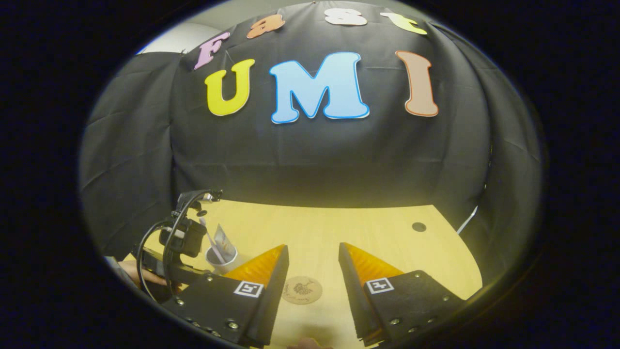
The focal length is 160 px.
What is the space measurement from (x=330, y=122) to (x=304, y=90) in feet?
0.523

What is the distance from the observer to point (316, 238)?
1.197 ft

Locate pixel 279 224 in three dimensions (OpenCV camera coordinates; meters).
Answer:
(-0.096, 0.158, 0.448)

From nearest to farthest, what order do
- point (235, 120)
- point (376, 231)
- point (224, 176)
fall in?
point (376, 231) → point (235, 120) → point (224, 176)

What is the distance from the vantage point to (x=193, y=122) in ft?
1.813

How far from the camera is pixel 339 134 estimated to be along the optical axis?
0.478 m

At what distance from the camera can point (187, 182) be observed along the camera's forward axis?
62.4cm

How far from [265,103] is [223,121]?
0.213 metres

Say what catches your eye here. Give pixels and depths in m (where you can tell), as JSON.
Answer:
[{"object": "cup", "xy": [221, 260]}, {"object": "coaster", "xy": [302, 289], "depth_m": 0.210}, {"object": "black cloth wall", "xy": [314, 160], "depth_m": 0.527}]

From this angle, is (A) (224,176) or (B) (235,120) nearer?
(B) (235,120)

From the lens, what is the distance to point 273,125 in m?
0.515

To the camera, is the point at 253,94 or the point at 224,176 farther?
the point at 224,176

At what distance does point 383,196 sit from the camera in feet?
1.698

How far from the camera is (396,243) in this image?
1.019 ft

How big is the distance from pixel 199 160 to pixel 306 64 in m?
0.676

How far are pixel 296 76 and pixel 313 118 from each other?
193 mm

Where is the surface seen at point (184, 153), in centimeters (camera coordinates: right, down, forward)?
(-66.6, -14.8, 60.4)

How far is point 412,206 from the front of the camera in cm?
47.9
